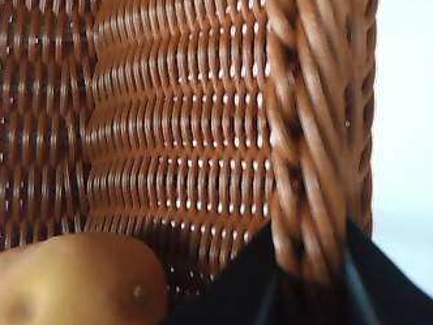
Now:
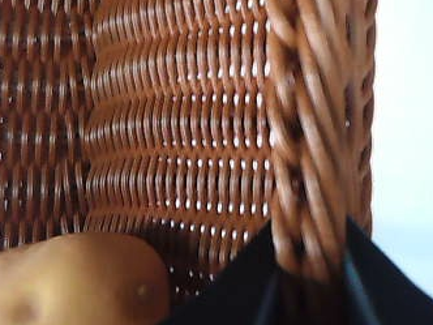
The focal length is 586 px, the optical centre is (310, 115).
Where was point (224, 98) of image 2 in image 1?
moved
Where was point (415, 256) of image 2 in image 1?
out of view
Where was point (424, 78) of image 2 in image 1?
out of view
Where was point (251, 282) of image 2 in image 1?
on the gripper
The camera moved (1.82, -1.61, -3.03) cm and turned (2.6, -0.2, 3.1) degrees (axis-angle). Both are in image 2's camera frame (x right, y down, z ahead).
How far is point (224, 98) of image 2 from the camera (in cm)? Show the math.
In image 1: it moved, so can't triangulate
Depth by eye: about 19.8 cm
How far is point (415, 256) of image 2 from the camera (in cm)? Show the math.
In image 1: out of view, so can't triangulate
Depth by eye: about 32.4 cm
